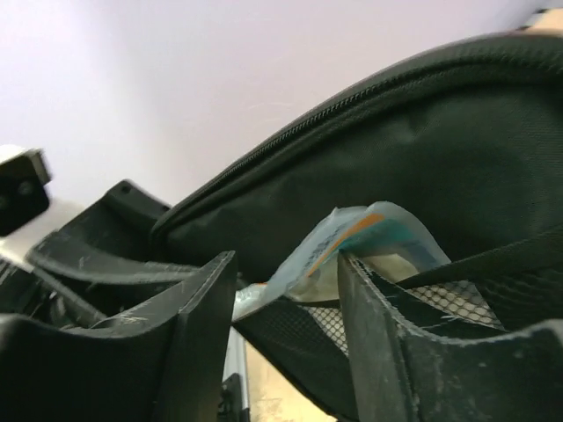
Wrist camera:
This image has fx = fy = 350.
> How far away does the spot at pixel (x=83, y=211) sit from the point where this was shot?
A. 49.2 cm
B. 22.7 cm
B. 22.7 cm
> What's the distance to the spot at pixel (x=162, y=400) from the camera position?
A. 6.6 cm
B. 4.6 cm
A. 6.6 cm
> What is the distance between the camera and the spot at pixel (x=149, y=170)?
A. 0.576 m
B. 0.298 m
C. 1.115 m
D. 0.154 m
A. 0.576 m
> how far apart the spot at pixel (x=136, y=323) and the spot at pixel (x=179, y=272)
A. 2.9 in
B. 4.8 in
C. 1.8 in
B. 4.8 in
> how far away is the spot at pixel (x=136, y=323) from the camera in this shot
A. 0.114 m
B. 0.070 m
B. 0.070 m
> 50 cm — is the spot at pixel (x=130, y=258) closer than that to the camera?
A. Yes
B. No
A. Yes
